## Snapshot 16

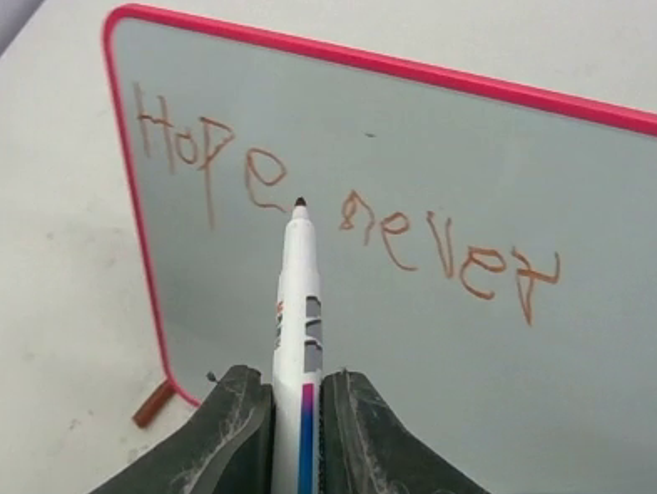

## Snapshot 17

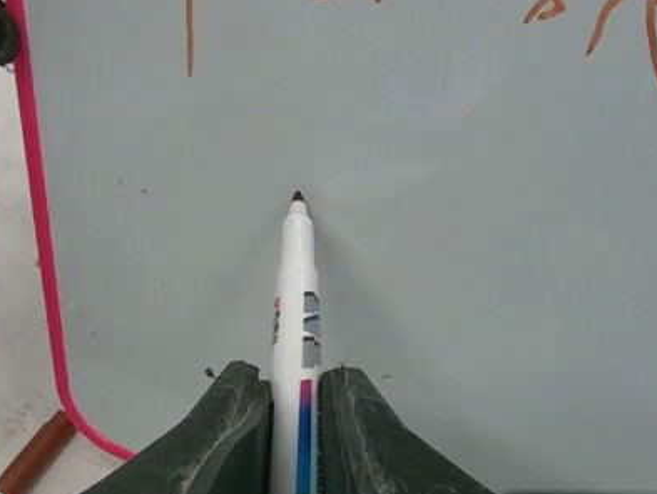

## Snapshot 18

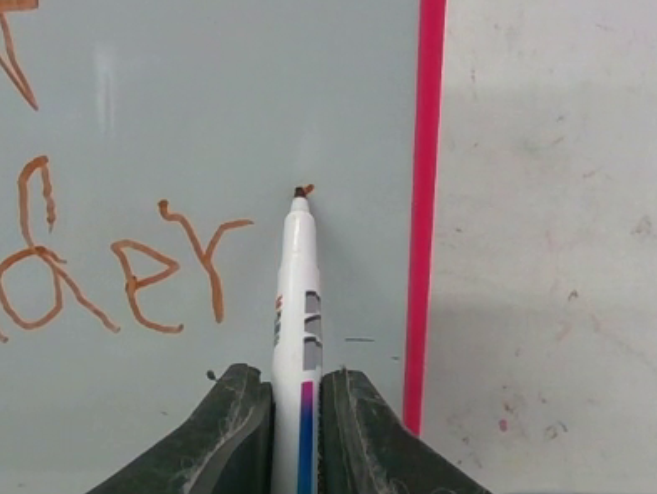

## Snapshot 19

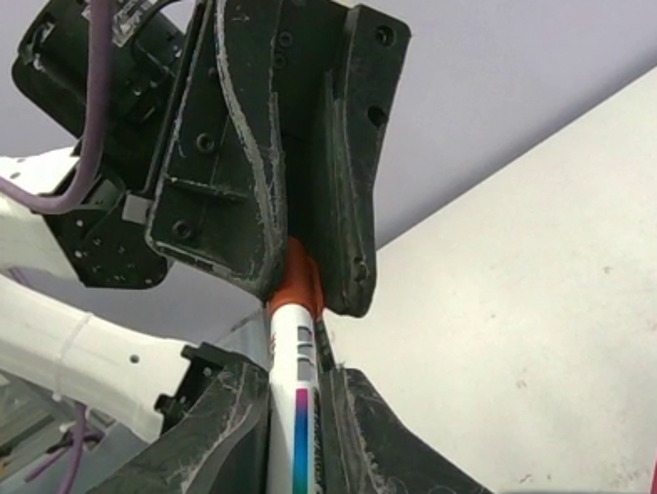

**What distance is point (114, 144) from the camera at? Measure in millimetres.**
around 334 mm

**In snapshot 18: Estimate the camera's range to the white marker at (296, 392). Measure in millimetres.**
around 125 mm

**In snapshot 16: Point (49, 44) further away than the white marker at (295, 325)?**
yes

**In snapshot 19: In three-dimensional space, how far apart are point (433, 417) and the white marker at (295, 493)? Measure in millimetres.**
around 481 mm

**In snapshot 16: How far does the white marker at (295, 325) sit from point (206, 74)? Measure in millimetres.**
around 234 mm

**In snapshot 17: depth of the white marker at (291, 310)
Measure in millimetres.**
around 157 mm

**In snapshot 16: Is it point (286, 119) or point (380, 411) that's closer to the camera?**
point (380, 411)

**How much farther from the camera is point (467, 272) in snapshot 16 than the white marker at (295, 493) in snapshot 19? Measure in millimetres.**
219 mm

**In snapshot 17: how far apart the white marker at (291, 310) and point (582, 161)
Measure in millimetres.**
around 74 mm

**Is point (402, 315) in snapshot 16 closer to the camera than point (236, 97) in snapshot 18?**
no

